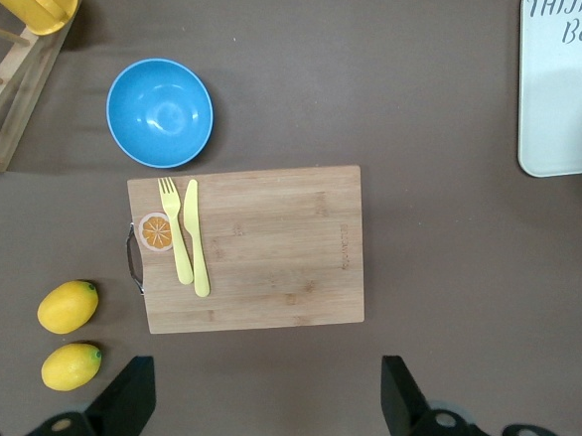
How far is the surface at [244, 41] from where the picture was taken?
around 517 mm
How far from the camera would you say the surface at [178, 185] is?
around 541 mm
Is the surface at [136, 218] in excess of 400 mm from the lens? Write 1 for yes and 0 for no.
1
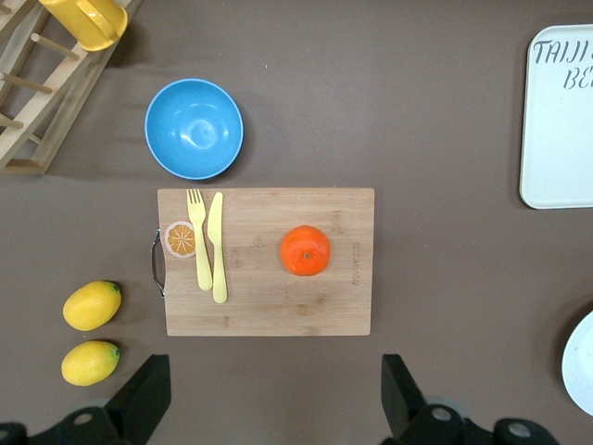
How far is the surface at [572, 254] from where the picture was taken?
around 573 mm
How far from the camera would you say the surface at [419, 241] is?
around 567 mm
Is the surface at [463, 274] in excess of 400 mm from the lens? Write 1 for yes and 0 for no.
1
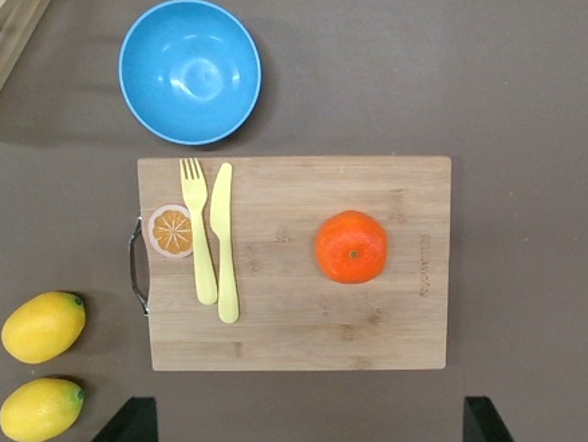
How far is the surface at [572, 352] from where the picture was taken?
around 563 mm
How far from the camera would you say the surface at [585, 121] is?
around 520 mm
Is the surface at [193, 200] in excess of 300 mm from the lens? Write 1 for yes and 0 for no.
1
